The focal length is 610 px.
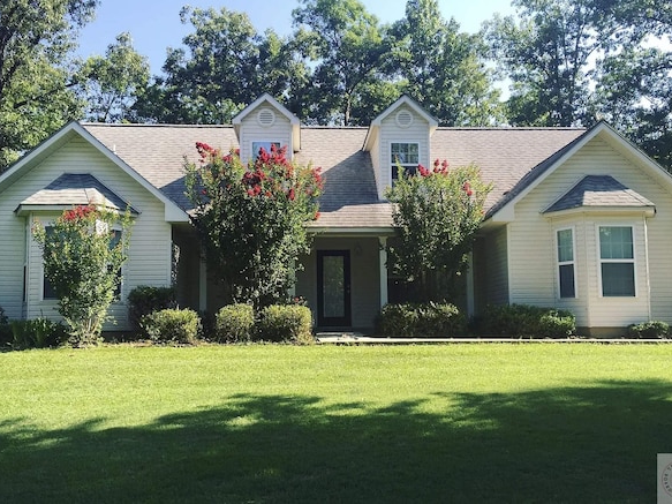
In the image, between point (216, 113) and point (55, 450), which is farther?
point (216, 113)

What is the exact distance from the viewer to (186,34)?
36192 mm

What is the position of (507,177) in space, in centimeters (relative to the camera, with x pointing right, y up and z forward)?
(516, 225, 1829)

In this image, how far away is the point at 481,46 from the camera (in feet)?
116

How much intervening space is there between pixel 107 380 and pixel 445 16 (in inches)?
1323

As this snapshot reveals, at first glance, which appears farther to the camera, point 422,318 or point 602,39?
point 602,39

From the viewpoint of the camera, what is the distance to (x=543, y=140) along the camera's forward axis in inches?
803

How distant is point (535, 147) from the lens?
65.6 feet

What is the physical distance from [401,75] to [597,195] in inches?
927

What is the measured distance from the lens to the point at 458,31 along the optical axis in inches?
1411

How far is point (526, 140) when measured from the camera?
20489 millimetres

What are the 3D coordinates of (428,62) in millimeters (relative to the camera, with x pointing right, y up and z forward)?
(5399, 11061, 35708)

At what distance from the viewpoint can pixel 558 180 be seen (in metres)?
15.8

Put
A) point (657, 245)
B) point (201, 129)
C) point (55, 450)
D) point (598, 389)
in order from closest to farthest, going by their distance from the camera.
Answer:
point (55, 450) → point (598, 389) → point (657, 245) → point (201, 129)

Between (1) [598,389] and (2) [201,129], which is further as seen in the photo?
(2) [201,129]

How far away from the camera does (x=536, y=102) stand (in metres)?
33.1

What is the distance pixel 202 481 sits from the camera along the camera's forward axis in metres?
4.24

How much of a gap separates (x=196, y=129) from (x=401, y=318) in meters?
10.3

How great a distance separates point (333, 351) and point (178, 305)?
609 cm

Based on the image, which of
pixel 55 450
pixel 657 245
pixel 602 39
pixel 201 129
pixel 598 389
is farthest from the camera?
pixel 602 39

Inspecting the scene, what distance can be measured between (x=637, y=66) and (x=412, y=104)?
1689cm

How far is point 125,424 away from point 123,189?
1055cm

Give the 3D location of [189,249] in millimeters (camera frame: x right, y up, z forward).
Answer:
(-4292, 68, 18000)
